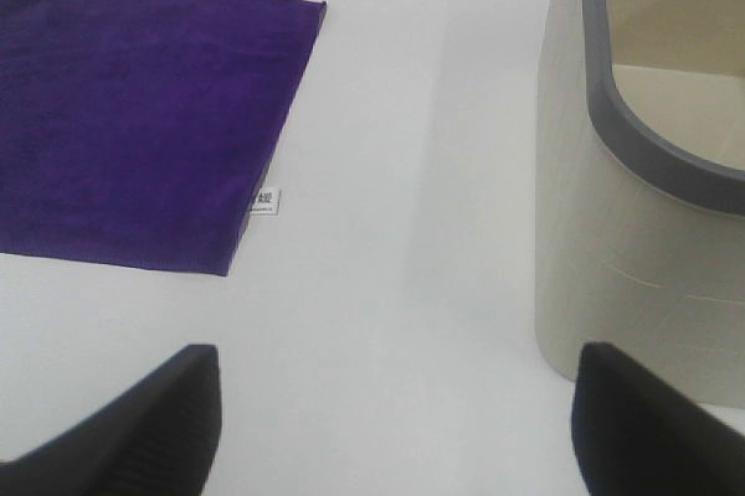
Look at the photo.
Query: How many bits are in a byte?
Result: Eight bits.
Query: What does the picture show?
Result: A purple cloth and a beige, dark-rimmed container sit on a white surface, with dark gripper fingers at the bottom.
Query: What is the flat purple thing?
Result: It is a purple cloth, like a small towel.
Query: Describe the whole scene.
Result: A white surface holds a purple cloth with a small white tag at the upper left. A beige open container with a dark grey rim stands on the right. Two blurry dark gripper fingers reach in from the bottom corners.
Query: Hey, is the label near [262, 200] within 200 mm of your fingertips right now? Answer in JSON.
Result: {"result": false}
